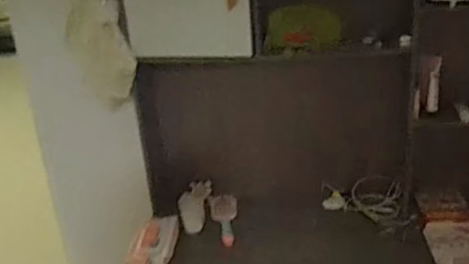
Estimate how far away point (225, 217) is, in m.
1.39
